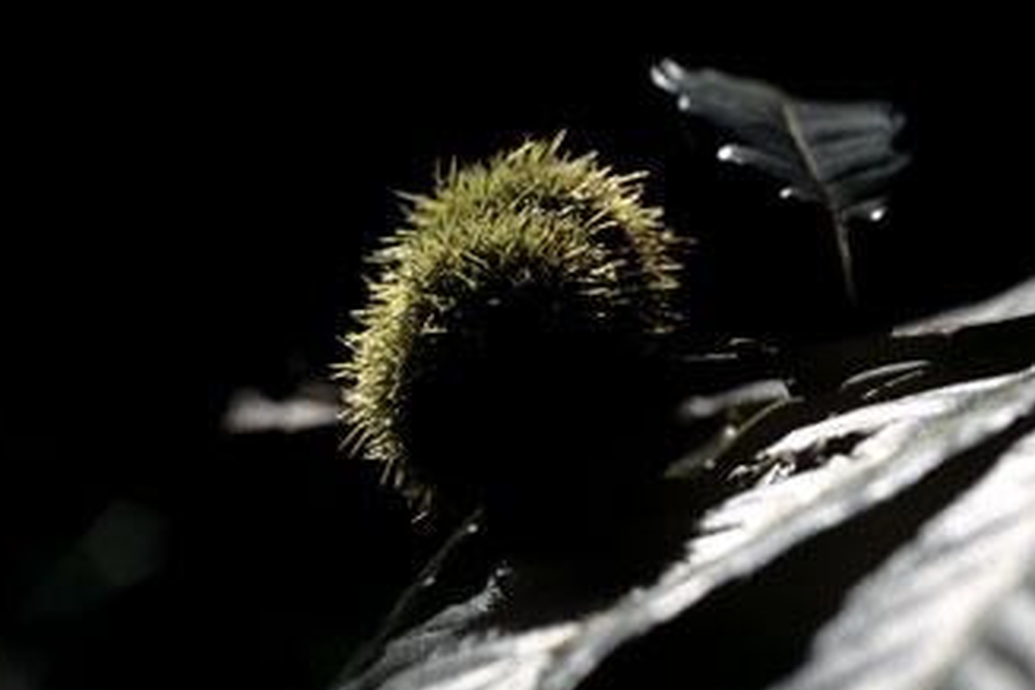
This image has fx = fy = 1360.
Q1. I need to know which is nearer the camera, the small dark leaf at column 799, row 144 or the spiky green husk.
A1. The closer one is the spiky green husk.

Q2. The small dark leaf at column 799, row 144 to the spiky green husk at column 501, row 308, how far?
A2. My estimate is 3.2 inches.

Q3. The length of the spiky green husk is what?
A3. I make the spiky green husk about 2.2 inches.

